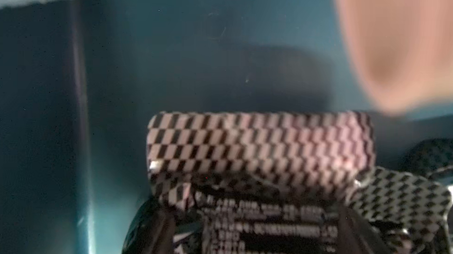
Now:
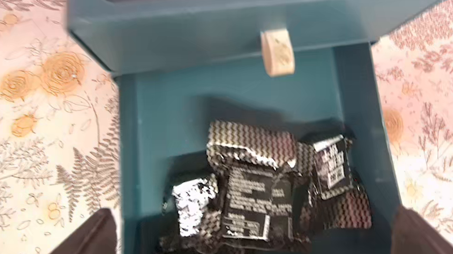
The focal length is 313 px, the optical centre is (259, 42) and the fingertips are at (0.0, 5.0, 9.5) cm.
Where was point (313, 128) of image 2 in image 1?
[433, 131]
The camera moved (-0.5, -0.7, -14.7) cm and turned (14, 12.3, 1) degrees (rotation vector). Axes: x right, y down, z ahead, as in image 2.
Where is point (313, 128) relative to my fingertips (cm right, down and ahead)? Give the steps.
In image 1: (433, 131)
Lens distortion: small
Without the rotation = (433, 131) rotated by (-14, -12.3, -1) degrees = (368, 206)
Disparity in y = 206 - 128 = 78 px
Pixels from centre = 206 - 42 = 164 px
Depth = (focal length * move down - pixels from centre * move ahead) / disparity = (313 * (-0.7) - 164 * (-14.7)) / 78 = (-219.1 - (-2410.8)) / 78 = 2191.7 / 78 = 28.1 cm
Right of the camera: about 4.8 cm
Down from the camera: about 7.3 cm
From the fingertips = (right, down, depth) - fingertips = (4.8, 7.3, 28.1) - (0.0, 5.0, 9.5) = (4.8, 2.3, 18.6) cm
Between the fingers? no
